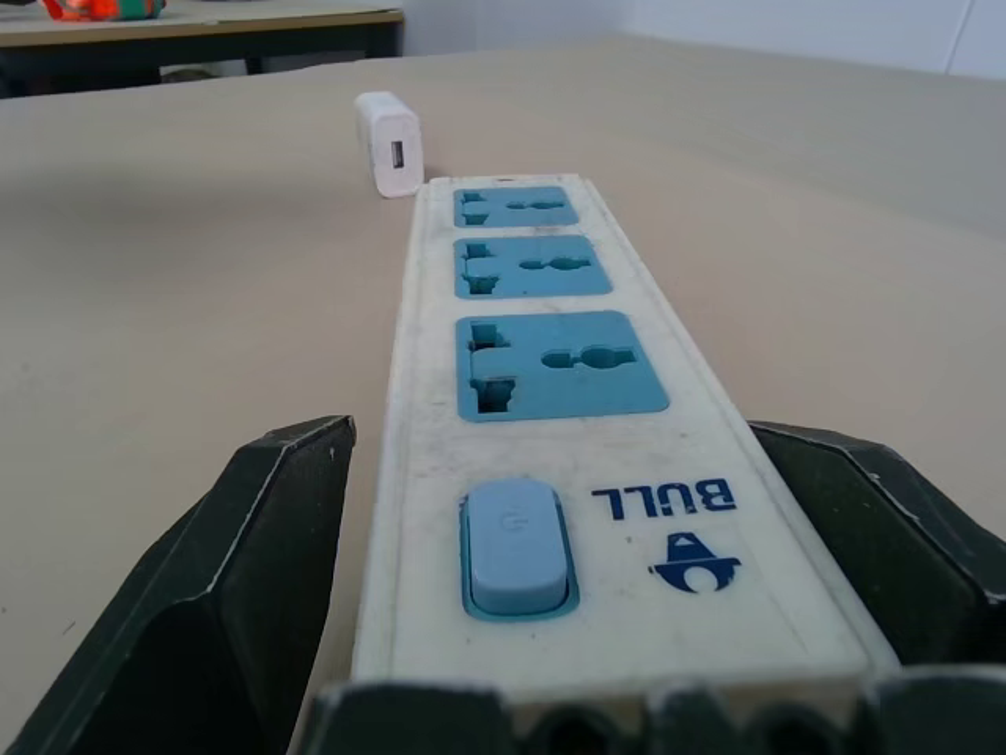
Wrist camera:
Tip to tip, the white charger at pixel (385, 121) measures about 2 inches.
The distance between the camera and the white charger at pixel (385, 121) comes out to 11 inches.
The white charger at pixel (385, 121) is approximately 1 inch in width.
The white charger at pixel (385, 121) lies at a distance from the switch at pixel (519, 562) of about 10 inches.
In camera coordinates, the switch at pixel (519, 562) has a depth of 3 inches.
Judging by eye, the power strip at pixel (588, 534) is 3 inches from the camera.
